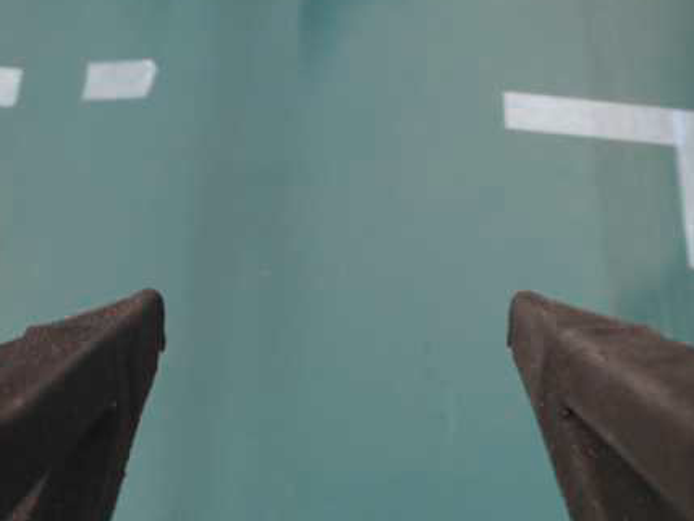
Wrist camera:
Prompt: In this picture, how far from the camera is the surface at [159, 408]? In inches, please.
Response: 14.0 inches.

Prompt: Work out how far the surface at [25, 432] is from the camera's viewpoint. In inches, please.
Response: 3.9 inches.

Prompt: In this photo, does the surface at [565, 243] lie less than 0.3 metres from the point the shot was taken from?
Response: No.

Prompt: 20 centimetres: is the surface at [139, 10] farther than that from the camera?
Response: Yes.

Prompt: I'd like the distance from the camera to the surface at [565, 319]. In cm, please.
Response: 13.4 centimetres.

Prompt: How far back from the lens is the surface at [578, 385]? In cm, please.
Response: 12.7 centimetres.

